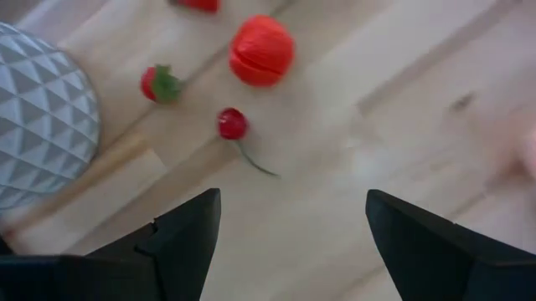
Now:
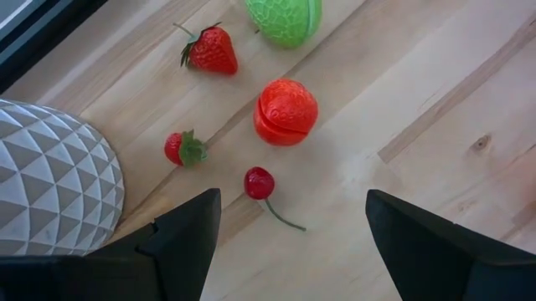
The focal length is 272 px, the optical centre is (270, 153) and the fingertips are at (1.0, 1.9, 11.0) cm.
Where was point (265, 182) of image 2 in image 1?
[238, 123]
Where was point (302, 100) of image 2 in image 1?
[278, 37]
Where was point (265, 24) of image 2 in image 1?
out of view
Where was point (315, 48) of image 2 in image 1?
out of view
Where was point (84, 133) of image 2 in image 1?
[57, 59]
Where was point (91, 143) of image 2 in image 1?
[64, 69]
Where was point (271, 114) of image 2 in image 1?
[245, 49]
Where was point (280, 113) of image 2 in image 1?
[254, 47]
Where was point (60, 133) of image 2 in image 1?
[30, 52]
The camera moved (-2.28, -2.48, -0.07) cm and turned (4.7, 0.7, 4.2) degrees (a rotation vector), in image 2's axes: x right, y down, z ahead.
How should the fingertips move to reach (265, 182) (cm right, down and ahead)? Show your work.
Match in image 1: (238, 123)
Lens distortion: small
Without the rotation = (238, 123) rotated by (-4.7, -0.7, -4.2) degrees = (234, 148)
Parallax in y = 148 - 182 = -34 px
Pixels from centre = 148 - 153 = -5 px
Depth = (focal length * move down - pixels from centre * move ahead) / parallax = (272 * (-2.48) - (-5) * (-0.07)) / (-34) = (-674.56 - 0.35) / (-34) = -674.91 / (-34) = 19.9 cm
Right of the camera = (x - centre x) * depth / focal length = (265 - 270) * 19.9 / 272 = -0.4 cm
Down from the camera = (y - centre y) * depth / focal length = (182 - 153) * 19.9 / 272 = 2.1 cm
Offset = (right, down, depth) - fingertips = (-0.4, 2.1, 19.9) - (1.0, 1.9, 11.0) = (-1.4, 0.2, 8.9) cm
Would the fingertips close on that exact spot? no
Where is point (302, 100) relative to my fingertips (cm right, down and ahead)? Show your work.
Match in image 1: (278, 37)
Lens distortion: small
Without the rotation = (278, 37) rotated by (-4.7, -0.7, -4.2) degrees = (267, 62)
Parallax in y = 62 - 100 = -38 px
Pixels from centre = 62 - 153 = -91 px
Depth = (focal length * move down - pixels from centre * move ahead) / parallax = (272 * (-2.48) - (-91) * (-0.07)) / (-38) = (-674.56 - 6.37) / (-38) = -680.93 / (-38) = 17.9 cm
Right of the camera = (x - centre x) * depth / focal length = (302 - 270) * 17.9 / 272 = 2.1 cm
Down from the camera = (y - centre y) * depth / focal length = (100 - 153) * 17.9 / 272 = -3.5 cm
Offset = (right, down, depth) - fingertips = (2.1, -3.5, 17.9) - (1.0, 1.9, 11.0) = (1.1, -5.4, 6.9) cm
Would the fingertips close on that exact spot? no
